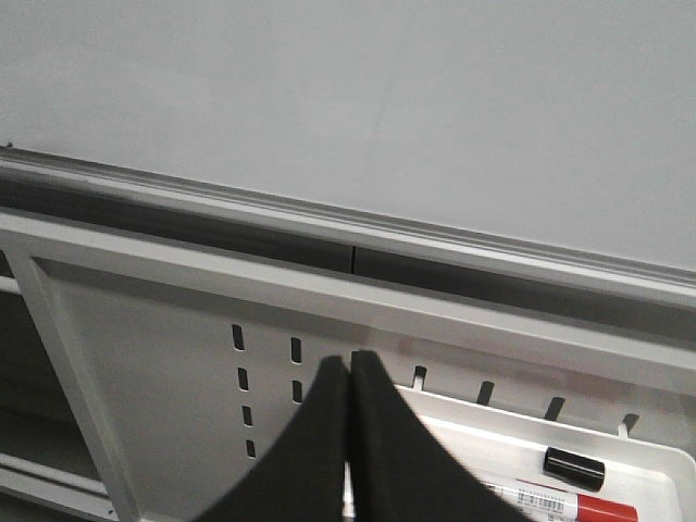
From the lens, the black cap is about 32 centimetres away.
